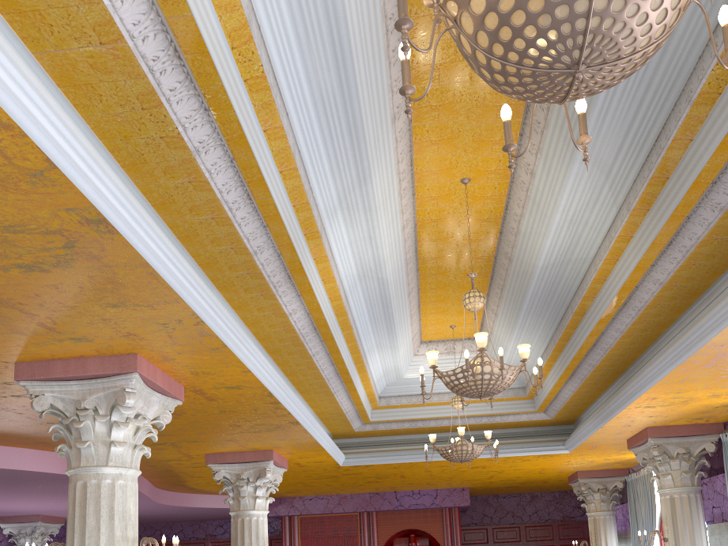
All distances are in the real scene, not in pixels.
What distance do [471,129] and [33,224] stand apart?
3620mm

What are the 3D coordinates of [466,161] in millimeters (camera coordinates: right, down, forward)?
(908, -941, 6423)

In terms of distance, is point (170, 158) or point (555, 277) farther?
point (555, 277)

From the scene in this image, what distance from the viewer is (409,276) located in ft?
26.9

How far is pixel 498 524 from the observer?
686 inches

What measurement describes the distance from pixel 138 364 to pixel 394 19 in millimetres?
3111

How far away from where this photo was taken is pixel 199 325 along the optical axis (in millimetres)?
5012

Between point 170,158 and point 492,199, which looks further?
point 492,199

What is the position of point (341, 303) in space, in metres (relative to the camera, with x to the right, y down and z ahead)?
(-0.23, 0.32, 7.06)

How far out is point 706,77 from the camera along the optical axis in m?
4.25

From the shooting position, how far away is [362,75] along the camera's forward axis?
4.72m

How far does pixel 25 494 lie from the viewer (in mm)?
11092

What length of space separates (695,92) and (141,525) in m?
18.2

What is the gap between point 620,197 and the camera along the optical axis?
19.0 ft

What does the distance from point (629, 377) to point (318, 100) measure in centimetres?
569

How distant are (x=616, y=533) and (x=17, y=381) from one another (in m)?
12.3

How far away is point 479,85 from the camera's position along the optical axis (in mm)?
5550

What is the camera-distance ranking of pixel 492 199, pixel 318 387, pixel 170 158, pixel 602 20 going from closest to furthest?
pixel 602 20, pixel 170 158, pixel 492 199, pixel 318 387

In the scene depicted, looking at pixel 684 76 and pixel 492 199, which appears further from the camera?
pixel 492 199

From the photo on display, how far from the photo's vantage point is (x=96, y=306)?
4.61 meters

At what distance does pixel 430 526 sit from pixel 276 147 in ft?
43.6

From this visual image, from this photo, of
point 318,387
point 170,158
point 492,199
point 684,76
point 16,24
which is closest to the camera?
point 16,24

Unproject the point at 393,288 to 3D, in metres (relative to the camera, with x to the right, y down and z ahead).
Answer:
(0.33, 0.18, 7.80)
